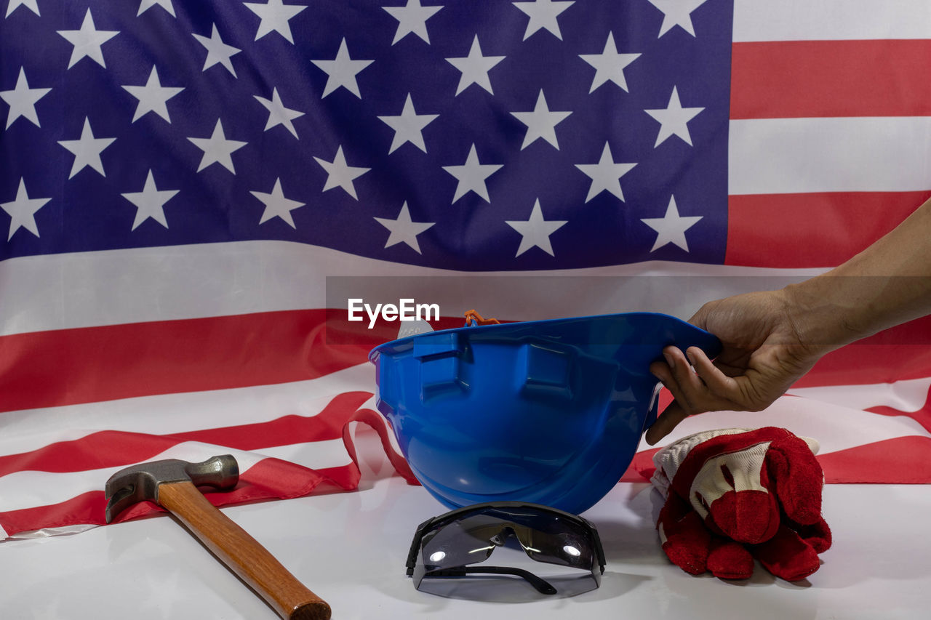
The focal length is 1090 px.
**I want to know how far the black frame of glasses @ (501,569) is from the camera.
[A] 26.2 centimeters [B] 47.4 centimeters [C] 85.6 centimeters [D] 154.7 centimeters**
C

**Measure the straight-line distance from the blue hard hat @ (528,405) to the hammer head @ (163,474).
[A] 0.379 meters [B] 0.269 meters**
A

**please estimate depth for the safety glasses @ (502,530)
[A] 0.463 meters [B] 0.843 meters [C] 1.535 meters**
B

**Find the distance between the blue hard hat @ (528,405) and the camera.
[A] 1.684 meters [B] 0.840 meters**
B

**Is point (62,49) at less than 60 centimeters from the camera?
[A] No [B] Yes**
A

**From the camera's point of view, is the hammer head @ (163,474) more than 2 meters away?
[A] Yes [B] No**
B

